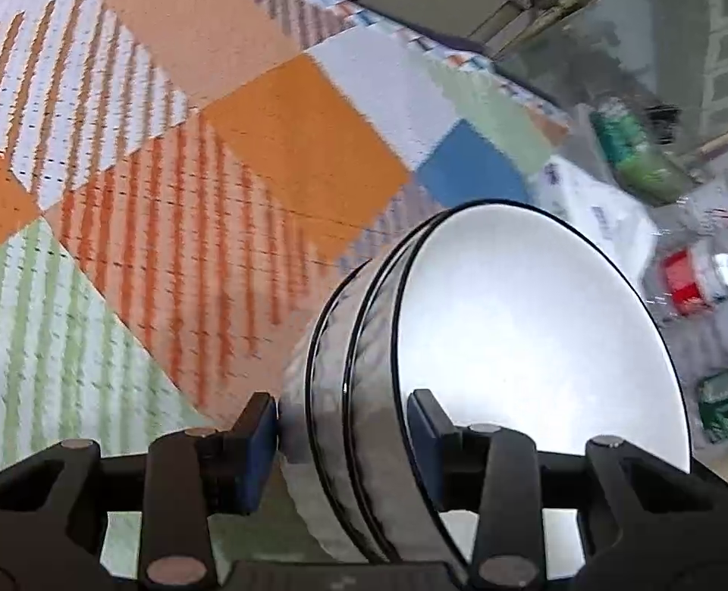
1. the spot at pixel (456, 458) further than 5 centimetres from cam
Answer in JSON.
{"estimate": true}
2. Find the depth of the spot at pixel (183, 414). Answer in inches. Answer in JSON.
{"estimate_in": 9.8}
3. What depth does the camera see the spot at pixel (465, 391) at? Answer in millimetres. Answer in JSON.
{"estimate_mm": 177}
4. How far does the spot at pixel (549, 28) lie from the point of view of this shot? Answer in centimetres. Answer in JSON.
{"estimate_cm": 110.3}
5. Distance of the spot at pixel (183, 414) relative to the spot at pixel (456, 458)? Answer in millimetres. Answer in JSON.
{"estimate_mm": 176}
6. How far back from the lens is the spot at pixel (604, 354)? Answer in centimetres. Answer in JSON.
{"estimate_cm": 17.8}
